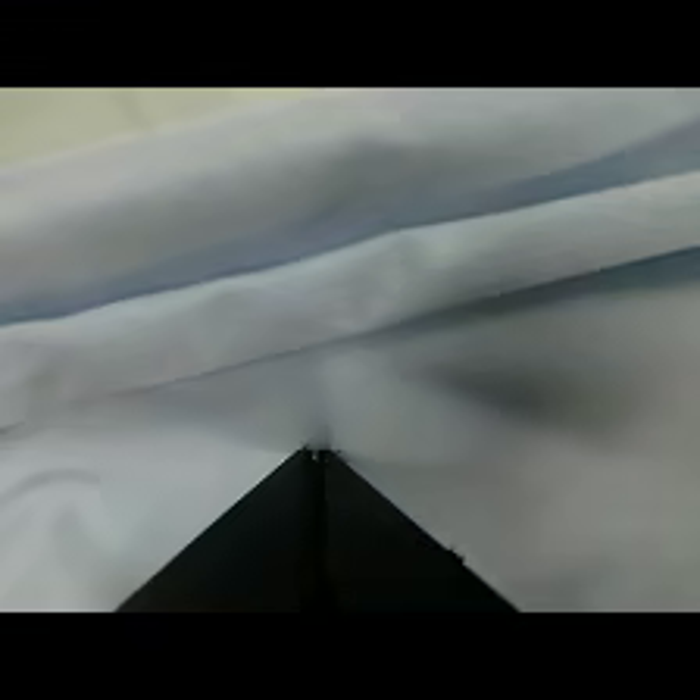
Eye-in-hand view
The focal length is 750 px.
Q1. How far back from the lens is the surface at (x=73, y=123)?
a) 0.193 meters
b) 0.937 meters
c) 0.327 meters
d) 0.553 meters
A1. a

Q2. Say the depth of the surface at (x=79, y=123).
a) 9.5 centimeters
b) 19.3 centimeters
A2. b

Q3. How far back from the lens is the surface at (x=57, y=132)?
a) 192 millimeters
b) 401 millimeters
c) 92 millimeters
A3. a

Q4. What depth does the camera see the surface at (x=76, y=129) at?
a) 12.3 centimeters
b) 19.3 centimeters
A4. b

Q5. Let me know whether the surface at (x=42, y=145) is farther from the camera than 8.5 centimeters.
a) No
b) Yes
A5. b

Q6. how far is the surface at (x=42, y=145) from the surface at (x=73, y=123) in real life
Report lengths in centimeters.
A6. 1.0 centimeters

